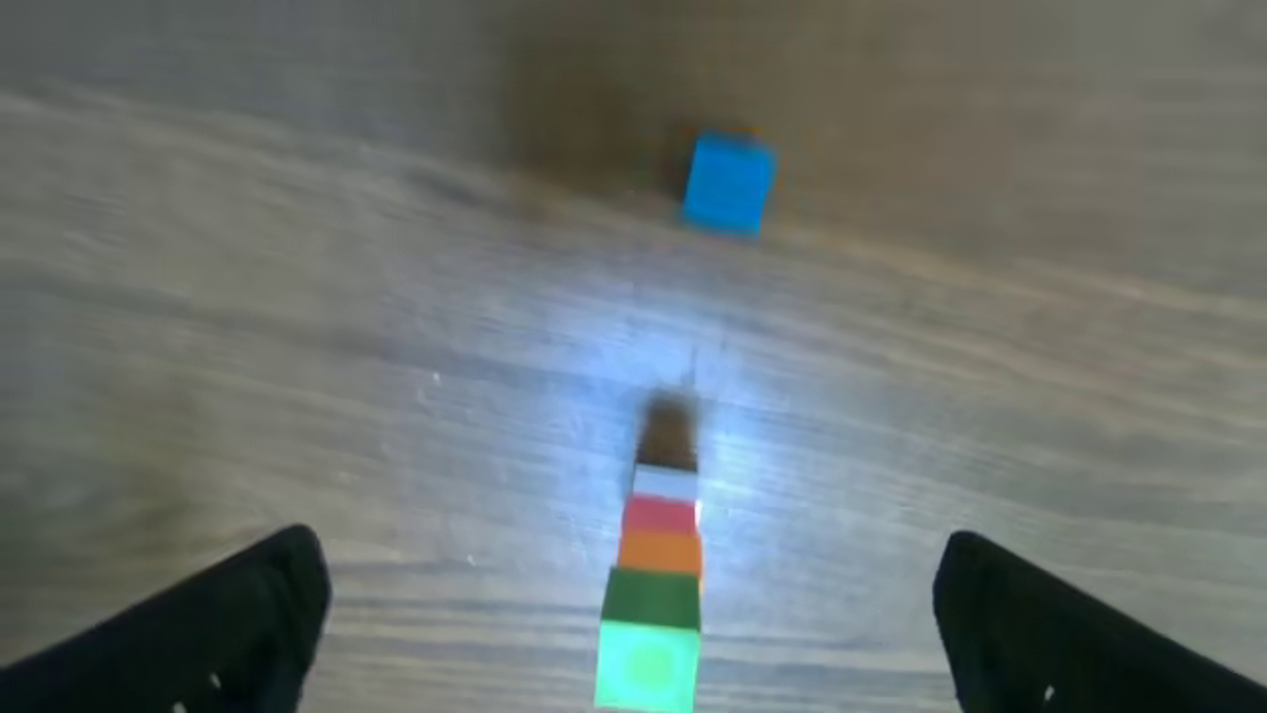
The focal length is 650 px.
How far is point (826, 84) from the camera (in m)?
0.231
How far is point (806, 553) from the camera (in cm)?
26.9
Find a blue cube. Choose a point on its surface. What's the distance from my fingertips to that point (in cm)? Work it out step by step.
Where the fingertips would meet: pixel (632, 563), depth ~ 9.9 cm
Blue cube: pixel (727, 183), depth ~ 21.2 cm
Ahead = object depth - fingertip depth = 21.2 - 9.9 = 11.3 cm
Right of the fingertips ~ 3.1 cm
Down from the fingertips ~ -9.0 cm
Total distance = sqrt(ahead**2 + right**2 + down**2) = sqrt(11.3**2 + 3.1**2 + (-9.0)**2) = 14.8 cm
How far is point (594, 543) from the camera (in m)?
0.274
